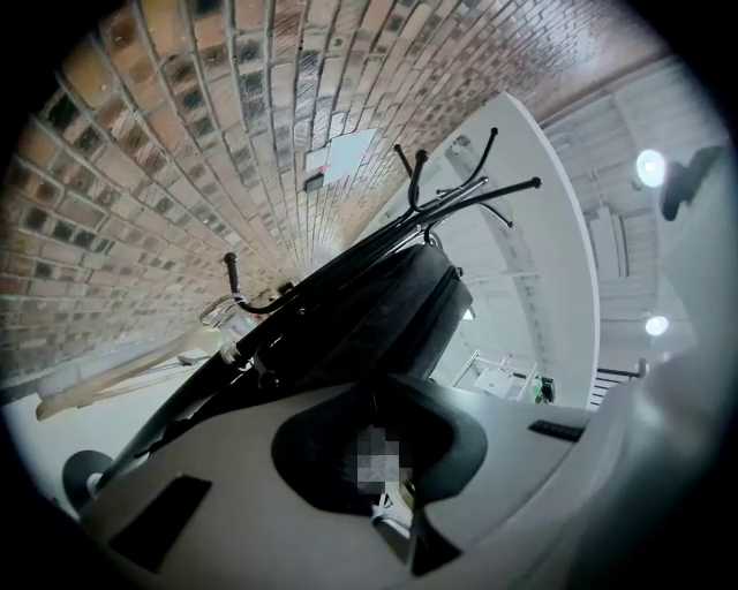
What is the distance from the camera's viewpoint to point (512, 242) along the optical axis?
1386 mm

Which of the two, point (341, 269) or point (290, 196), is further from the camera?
point (290, 196)

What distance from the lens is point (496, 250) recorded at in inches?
62.04

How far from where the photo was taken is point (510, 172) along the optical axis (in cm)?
100.4

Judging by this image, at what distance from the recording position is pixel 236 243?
26.33 inches

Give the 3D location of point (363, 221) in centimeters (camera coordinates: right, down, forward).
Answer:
(-8.1, -88.1, 204.0)

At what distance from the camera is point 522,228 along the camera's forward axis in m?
1.22

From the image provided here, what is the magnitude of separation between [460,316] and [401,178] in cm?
154.3

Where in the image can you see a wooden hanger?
(126, 375)

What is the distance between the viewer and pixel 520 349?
6.837 ft

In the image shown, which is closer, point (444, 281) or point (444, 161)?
point (444, 281)

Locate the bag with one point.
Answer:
[358,318]

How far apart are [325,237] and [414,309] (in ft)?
5.48

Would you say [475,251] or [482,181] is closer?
[482,181]

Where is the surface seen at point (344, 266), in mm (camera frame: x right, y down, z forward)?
(-39, -40, 254)

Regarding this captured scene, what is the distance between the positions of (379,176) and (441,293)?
1170 mm

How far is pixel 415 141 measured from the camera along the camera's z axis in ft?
2.55

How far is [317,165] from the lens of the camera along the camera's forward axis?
0.56m

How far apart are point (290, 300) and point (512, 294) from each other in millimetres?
2327
